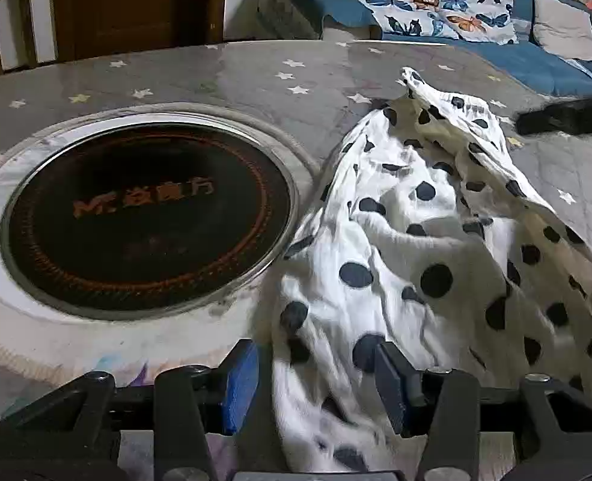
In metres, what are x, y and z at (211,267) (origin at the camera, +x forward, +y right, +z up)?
(0.282, -0.054, -0.017)

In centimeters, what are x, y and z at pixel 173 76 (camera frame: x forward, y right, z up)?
(49.5, -14.8, 19.4)

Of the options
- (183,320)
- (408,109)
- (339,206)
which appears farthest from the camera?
(408,109)

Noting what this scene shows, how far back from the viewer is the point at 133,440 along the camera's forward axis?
181mm

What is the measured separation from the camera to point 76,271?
0.876 ft

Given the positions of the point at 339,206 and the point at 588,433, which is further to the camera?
the point at 339,206

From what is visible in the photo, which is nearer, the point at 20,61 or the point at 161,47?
the point at 20,61

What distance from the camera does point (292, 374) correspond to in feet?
0.666

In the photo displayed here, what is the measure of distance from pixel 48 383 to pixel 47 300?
0.061 meters

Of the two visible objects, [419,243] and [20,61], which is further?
[20,61]

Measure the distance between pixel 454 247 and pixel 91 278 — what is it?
0.738ft

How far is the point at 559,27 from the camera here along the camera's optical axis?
235.0 cm

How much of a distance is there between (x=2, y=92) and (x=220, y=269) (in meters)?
0.419

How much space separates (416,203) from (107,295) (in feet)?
0.732

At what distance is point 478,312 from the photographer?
0.239 m

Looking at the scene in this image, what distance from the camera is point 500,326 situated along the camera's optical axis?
0.231m

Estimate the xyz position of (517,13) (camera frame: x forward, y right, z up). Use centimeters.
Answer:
(231.5, 138.2, 144.5)

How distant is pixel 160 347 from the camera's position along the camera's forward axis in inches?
9.15

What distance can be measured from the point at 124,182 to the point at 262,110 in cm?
16.8

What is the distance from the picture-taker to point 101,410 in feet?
0.260

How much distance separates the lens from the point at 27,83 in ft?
1.547

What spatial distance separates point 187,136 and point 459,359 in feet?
0.988

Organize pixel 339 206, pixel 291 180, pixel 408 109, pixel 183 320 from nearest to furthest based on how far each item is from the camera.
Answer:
pixel 183 320 → pixel 339 206 → pixel 291 180 → pixel 408 109
